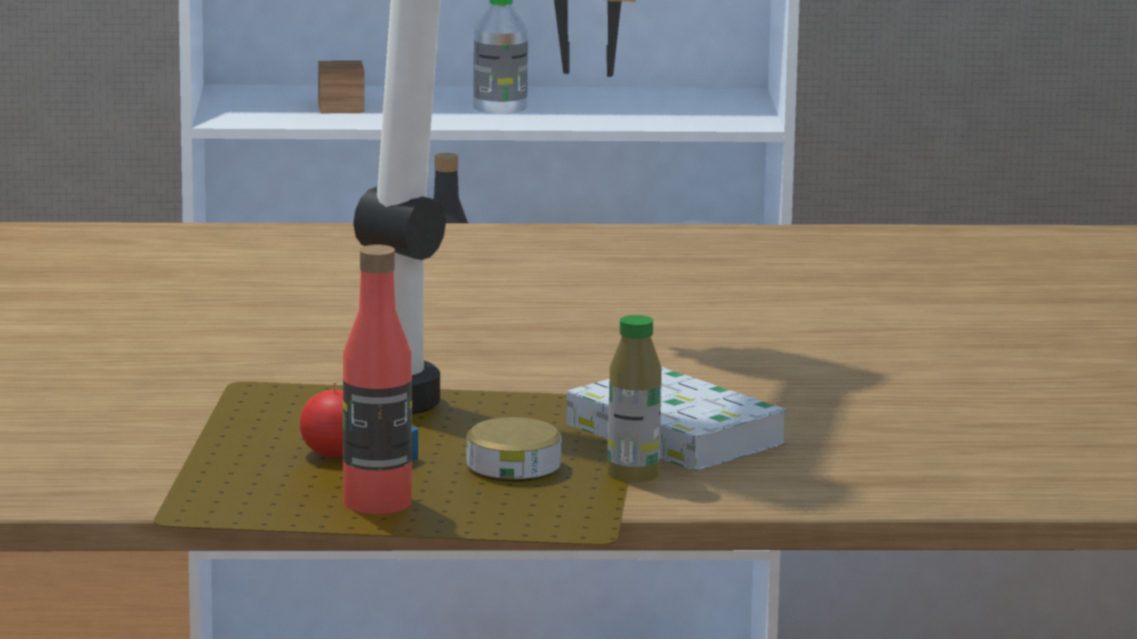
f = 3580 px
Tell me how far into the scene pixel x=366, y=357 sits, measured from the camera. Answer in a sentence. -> The distance between the lens and pixel x=366, y=357 is 3.08 m.
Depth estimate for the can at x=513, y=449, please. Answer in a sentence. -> The z-distance from the camera to the can at x=513, y=449 is 3.19 m.
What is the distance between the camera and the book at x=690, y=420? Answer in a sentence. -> The distance between the lens and the book at x=690, y=420 is 3.27 m.
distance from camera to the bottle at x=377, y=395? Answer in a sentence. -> From the lens, the bottle at x=377, y=395 is about 3.09 m away.
